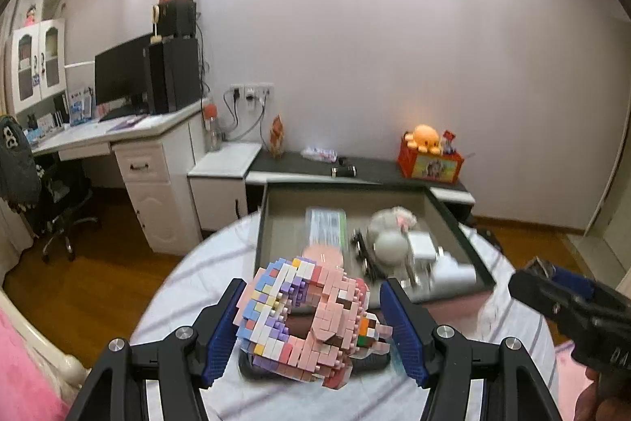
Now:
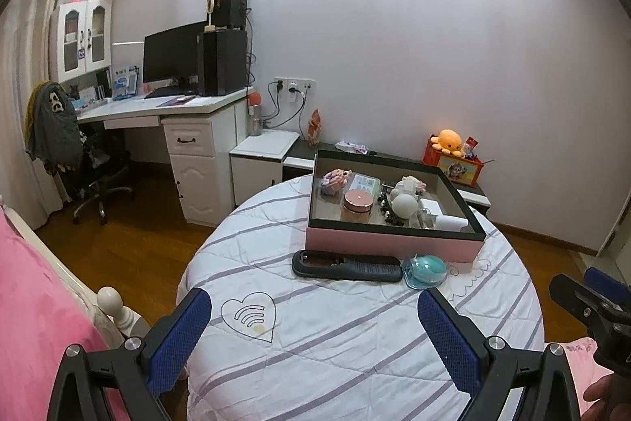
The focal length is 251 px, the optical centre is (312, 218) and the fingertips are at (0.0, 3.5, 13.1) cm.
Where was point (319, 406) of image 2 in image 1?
out of view
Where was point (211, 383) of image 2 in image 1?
out of view
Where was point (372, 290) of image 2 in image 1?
[349, 388]
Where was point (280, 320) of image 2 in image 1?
out of view
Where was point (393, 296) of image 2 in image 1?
[378, 392]
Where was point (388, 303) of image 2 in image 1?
[371, 403]
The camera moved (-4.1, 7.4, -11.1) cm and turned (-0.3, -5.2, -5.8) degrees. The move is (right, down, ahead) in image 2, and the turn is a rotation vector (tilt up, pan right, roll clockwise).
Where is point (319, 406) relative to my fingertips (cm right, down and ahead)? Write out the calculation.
In image 1: out of view, so can't triangulate
Estimated depth: about 18.7 cm
Right of the camera: about 0.7 cm
Down from the camera: about 17.8 cm
Offset = (right, down, depth) - fingertips = (0.7, 17.8, 18.7) - (0.0, 3.5, 13.1) = (0.7, 14.3, 5.6) cm
Between the fingers? no
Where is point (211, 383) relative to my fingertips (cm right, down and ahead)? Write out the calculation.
In image 1: out of view, so can't triangulate
Estimated depth: about 20.1 cm
Right of the camera: about -10.4 cm
Down from the camera: about 17.0 cm
Offset = (right, down, depth) - fingertips = (-10.4, 17.0, 20.1) - (0.0, 3.5, 13.1) = (-10.4, 13.5, 7.0) cm
Between the fingers? no
